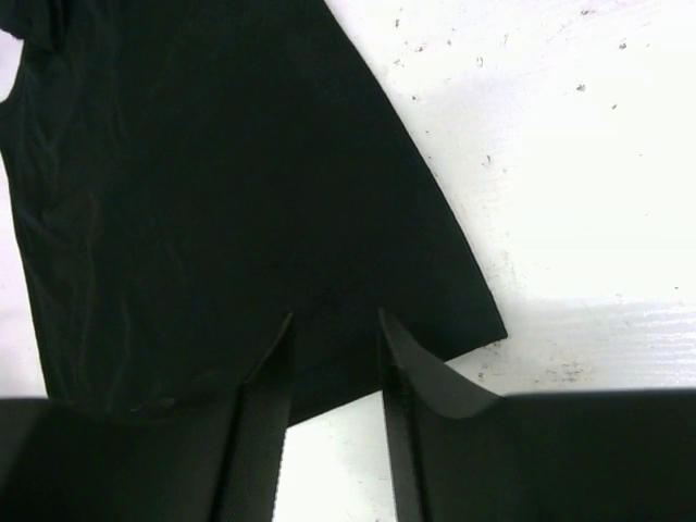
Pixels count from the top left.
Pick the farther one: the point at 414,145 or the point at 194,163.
the point at 194,163
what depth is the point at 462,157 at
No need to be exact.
19cm
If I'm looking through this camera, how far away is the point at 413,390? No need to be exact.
8cm
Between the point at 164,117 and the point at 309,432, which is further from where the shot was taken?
the point at 164,117
